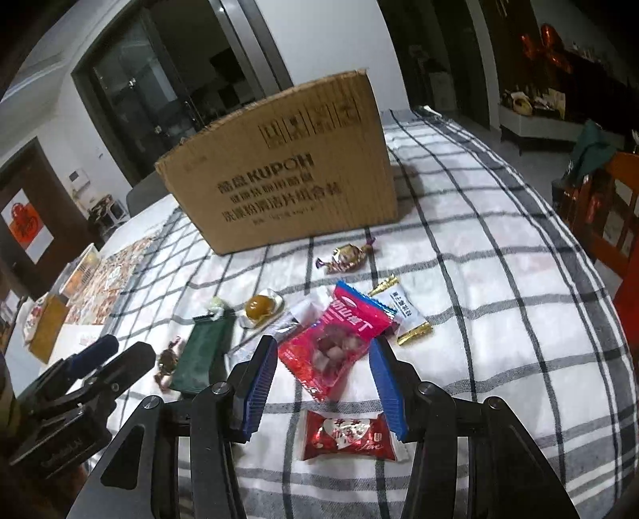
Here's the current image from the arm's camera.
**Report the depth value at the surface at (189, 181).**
21.9 cm

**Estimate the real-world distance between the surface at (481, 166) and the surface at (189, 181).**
36.3 cm

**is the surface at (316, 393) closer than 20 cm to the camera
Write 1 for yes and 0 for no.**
1

